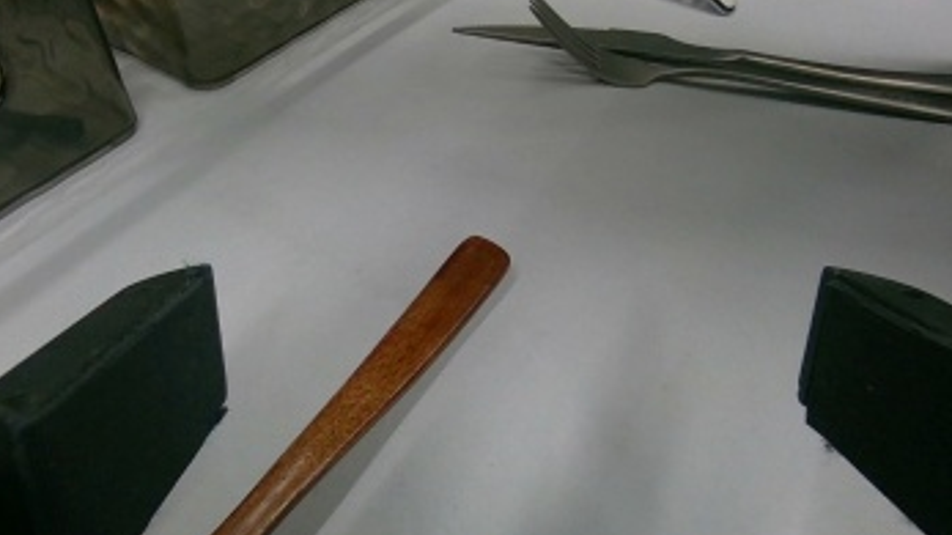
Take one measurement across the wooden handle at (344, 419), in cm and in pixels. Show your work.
Physical size ≈ 1.1 cm
Edge pixels: (327, 404), (362, 434)
Size in pixels = √((362 − 327)² + (434 − 404)²) = 46 px
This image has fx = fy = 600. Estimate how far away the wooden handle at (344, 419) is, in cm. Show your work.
Distance = focal length × physical size ÷ size in pixels = 600 × 1.1 ÷ 46 = 14.3 cm
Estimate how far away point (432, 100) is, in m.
0.231
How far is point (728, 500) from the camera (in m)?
0.137
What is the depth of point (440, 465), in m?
0.138
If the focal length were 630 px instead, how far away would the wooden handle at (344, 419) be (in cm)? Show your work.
Distance = focal length × physical size ÷ size in pixels = 630 × 1.1 ÷ 46 = 15.1 cm
